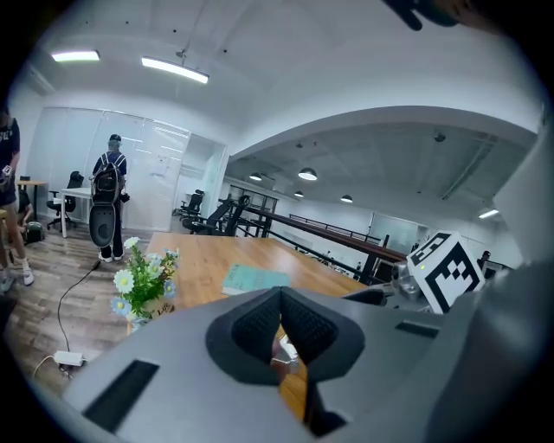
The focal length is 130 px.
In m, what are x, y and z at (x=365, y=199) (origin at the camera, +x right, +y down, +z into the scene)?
(3.640, -0.897, 4.725)

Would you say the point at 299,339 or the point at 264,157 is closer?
the point at 299,339

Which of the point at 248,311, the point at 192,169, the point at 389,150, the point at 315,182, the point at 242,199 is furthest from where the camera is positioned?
the point at 315,182

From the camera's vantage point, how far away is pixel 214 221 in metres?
2.292

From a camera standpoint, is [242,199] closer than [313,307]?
No

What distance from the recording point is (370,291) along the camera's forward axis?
0.513 ft

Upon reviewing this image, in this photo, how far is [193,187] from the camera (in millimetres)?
4035

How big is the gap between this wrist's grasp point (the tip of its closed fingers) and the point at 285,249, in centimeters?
93.5

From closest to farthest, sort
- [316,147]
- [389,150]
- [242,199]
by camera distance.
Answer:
[242,199]
[389,150]
[316,147]

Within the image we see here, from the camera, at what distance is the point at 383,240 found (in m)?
4.860

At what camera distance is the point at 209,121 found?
250.4cm

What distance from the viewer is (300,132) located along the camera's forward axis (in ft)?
5.165

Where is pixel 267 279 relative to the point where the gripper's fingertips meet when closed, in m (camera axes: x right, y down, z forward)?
(-0.043, 0.173, 0.374)

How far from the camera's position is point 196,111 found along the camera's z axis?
2242 mm

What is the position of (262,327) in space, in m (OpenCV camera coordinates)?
(-0.010, 0.071, 0.073)

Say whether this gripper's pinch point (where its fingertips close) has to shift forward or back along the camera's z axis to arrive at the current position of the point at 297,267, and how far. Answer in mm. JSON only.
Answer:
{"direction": "forward", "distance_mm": 624}

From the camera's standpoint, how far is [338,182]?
5.160 meters

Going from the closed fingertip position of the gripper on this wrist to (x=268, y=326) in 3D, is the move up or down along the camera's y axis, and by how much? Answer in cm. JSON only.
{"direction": "down", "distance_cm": 2.2}

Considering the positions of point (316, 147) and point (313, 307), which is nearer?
point (313, 307)

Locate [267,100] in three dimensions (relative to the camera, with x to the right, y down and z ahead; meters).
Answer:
(-0.179, -2.382, 2.030)

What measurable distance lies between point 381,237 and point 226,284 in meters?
6.716

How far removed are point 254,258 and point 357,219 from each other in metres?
5.965

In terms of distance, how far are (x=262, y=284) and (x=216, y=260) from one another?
0.271 meters

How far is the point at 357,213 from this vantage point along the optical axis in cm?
533.4

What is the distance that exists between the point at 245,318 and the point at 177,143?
12.086 feet

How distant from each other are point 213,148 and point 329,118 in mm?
3818

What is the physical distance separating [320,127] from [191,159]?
13.837 feet
